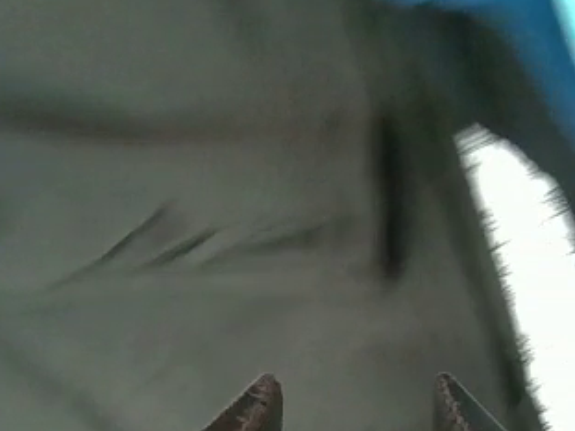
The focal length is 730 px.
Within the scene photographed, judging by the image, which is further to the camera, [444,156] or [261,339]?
[261,339]

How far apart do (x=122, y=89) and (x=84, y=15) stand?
0.067 ft

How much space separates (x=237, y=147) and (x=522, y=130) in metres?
0.076

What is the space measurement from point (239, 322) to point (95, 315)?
0.050m

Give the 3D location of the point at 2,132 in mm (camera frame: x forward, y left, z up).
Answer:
(224, 82, 24)

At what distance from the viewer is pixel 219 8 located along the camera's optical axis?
0.625 feet

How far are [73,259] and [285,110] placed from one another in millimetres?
87

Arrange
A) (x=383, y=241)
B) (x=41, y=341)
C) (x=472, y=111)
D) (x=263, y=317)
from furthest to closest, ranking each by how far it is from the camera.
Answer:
1. (x=41, y=341)
2. (x=263, y=317)
3. (x=383, y=241)
4. (x=472, y=111)

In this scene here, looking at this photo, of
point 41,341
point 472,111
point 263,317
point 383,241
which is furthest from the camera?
point 41,341

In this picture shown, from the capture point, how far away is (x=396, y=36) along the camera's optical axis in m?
0.178

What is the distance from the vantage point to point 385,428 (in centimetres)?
22.0

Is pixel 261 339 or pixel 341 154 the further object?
pixel 261 339

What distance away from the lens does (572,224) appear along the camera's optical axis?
7.05 inches

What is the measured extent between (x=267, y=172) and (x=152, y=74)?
1.56 inches

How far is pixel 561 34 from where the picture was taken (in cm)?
13.3

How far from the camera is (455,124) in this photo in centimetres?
18.1

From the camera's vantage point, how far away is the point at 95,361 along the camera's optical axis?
0.246 metres

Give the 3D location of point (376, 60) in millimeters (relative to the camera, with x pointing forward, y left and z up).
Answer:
(182, -22, 38)

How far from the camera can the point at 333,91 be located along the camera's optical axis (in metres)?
0.189

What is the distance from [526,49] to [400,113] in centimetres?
4.5

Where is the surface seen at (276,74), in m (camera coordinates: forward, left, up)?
(0.192, 0.002, 0.035)

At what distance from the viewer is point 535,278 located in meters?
0.188

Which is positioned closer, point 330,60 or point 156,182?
point 330,60
